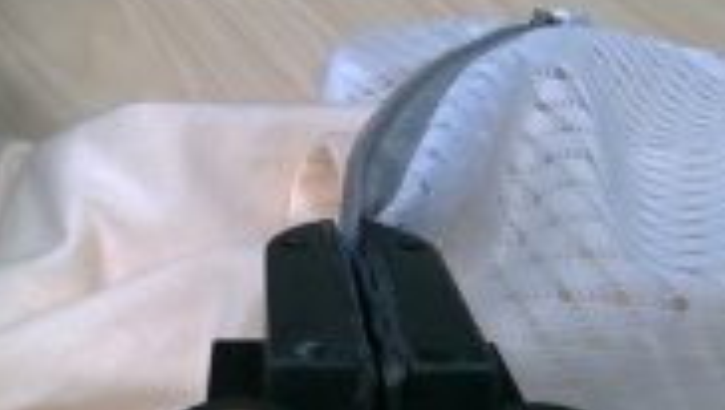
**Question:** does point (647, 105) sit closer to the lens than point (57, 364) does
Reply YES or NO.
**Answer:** NO.

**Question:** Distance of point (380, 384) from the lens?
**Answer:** Around 3.0 in.

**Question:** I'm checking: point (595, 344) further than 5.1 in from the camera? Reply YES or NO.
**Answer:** YES.

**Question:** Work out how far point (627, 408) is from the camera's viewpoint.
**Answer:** Around 7.6 in.

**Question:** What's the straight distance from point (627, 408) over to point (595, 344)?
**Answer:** Around 0.6 in.

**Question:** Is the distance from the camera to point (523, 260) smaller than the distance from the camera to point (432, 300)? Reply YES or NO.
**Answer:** NO.

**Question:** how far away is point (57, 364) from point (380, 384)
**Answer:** Around 4.0 in.

